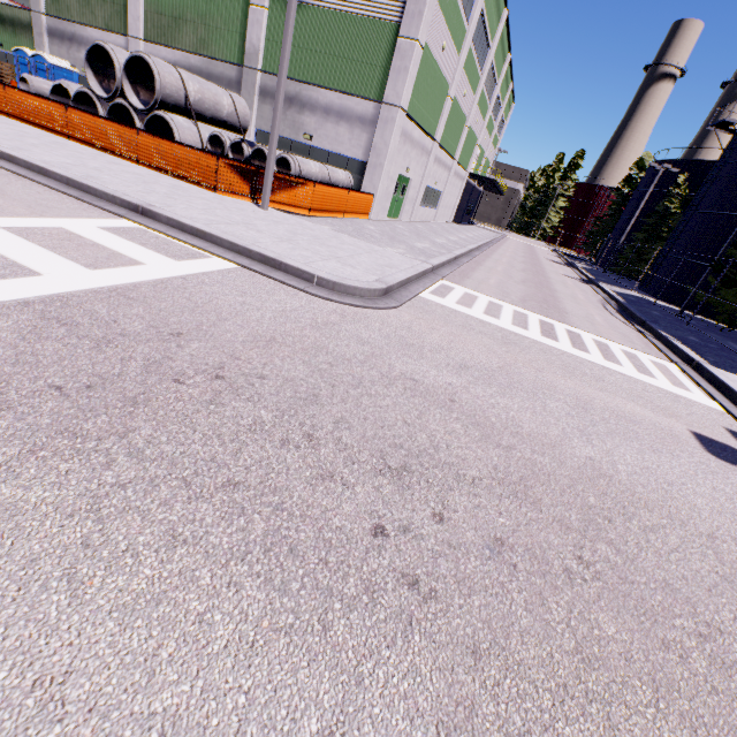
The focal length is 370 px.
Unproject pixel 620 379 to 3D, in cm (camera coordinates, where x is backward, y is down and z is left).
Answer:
(-718, 21, -491)

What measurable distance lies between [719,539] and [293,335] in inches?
197

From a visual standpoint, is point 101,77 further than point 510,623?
Yes

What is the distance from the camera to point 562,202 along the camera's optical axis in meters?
72.2

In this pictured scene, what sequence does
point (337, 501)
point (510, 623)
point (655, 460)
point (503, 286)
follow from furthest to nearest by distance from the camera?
point (503, 286)
point (655, 460)
point (337, 501)
point (510, 623)

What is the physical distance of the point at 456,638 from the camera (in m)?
2.05

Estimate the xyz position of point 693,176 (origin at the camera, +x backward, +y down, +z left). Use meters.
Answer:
(-37.06, -19.28, -32.72)

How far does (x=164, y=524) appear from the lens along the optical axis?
7.08 ft

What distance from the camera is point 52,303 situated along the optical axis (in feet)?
12.9

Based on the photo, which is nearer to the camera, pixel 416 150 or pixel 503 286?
pixel 503 286

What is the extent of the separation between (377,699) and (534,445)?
309 centimetres

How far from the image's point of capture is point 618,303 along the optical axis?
56.0 feet

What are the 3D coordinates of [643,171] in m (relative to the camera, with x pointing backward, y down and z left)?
(-49.97, -26.78, -37.24)

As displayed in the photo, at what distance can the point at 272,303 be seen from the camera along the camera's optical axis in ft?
18.6

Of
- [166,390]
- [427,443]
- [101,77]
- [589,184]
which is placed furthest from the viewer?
[589,184]

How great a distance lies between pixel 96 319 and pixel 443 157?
3013 centimetres

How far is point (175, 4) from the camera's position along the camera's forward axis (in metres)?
19.5

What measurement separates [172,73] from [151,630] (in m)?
20.0

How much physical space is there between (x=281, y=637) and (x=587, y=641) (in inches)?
72.6

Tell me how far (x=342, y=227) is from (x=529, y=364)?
34.3 feet

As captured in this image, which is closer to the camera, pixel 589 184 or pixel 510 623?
pixel 510 623

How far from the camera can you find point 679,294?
2525 centimetres

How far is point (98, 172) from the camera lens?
9.63 metres
